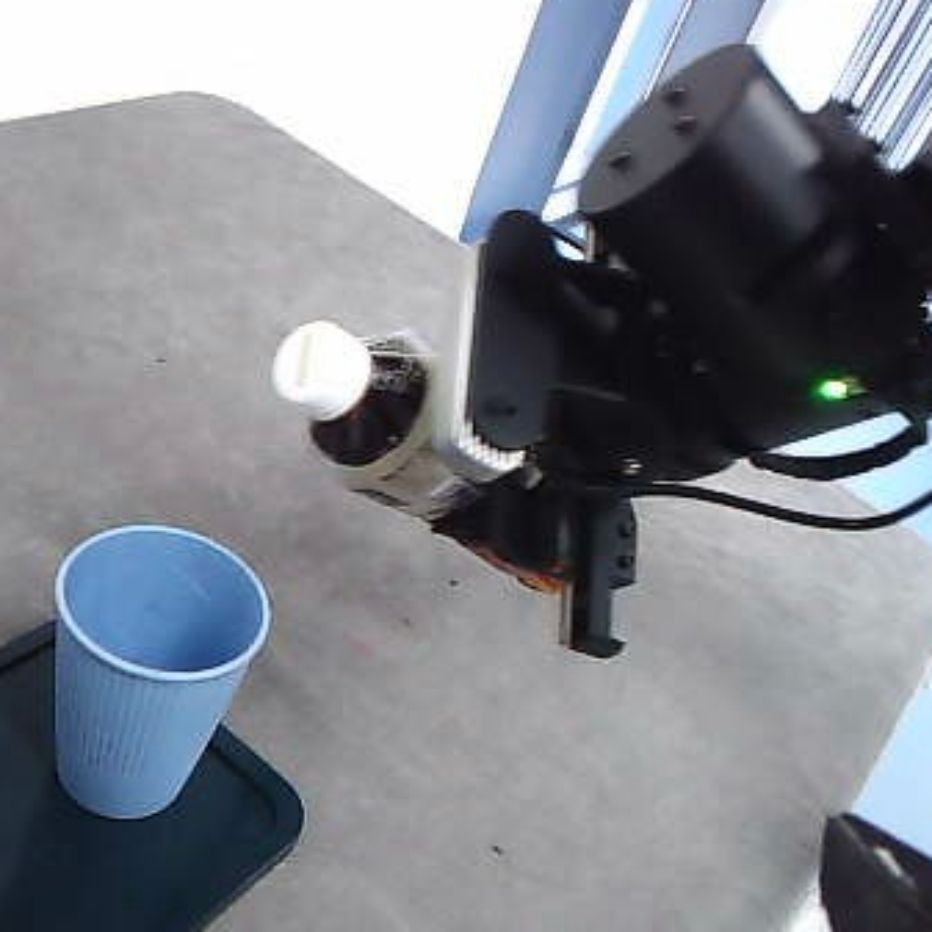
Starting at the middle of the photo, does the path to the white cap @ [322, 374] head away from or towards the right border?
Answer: away from
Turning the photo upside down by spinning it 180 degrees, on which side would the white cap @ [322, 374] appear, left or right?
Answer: right
